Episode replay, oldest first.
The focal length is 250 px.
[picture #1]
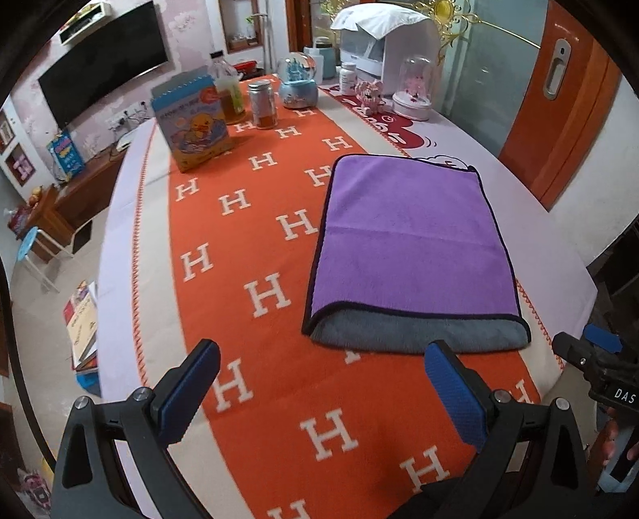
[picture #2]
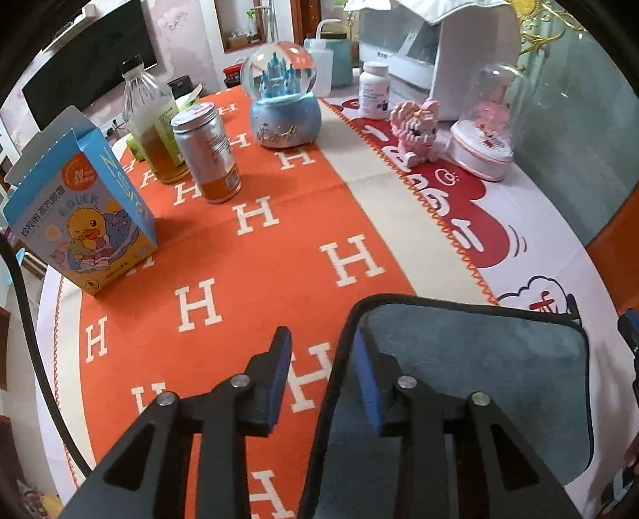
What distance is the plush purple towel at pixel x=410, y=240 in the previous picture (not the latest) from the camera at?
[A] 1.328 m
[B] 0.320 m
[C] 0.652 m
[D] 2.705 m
[B] 0.320 m
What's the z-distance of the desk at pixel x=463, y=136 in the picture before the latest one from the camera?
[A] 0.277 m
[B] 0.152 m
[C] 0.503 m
[C] 0.503 m
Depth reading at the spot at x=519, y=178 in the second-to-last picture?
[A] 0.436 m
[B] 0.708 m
[A] 0.436 m
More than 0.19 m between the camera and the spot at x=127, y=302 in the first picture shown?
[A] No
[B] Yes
[B] Yes
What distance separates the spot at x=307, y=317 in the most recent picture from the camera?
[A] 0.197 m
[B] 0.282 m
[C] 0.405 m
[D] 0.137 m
[A] 0.197 m
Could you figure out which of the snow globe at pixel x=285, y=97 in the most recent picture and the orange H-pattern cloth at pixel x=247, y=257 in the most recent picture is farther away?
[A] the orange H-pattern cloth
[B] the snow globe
[B] the snow globe
